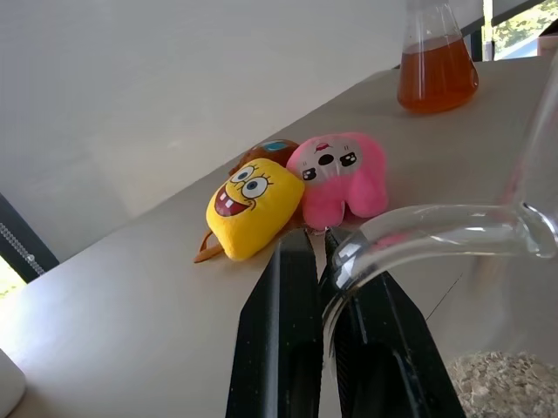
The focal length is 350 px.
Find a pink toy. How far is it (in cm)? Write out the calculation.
Position in the image: (340, 165)
Opposite edges: (306, 186), (385, 166)
Apparent size = √((385 − 306)² + (186 − 166)²) = 81 px
Real size ≈ 6.9 cm
Distance from the camera = focal length × real size ÷ apparent size = 350 × 6.9 ÷ 81 = 29.8 cm
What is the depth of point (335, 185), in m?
0.29
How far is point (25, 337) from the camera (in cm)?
31.7
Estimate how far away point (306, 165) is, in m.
0.31
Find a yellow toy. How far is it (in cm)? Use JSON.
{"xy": [256, 202], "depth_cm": 28.6}
